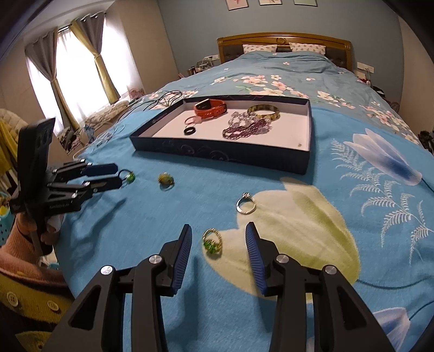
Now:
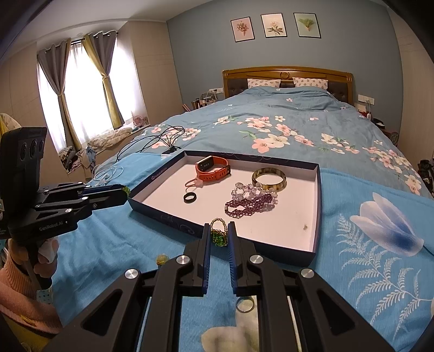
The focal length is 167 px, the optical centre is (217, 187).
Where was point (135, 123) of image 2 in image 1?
[131, 95]
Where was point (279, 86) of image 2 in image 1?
[276, 50]
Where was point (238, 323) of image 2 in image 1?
[240, 226]
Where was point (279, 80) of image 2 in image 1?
[275, 45]
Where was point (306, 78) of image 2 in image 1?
[302, 44]
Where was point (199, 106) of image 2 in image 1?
[195, 72]
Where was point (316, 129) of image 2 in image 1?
[313, 87]
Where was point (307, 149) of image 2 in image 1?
hidden
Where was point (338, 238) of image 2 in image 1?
[333, 156]
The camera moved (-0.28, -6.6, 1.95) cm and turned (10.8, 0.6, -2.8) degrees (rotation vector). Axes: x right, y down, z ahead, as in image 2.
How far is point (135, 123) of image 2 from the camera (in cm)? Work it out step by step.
In image 1: (131, 95)
Lens distortion: too large to triangulate
Depth by eye ≈ 228.6 cm
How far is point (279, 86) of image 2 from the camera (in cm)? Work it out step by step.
In image 1: (276, 50)
Lens distortion: too large to triangulate
Depth by eye ≈ 166.3 cm
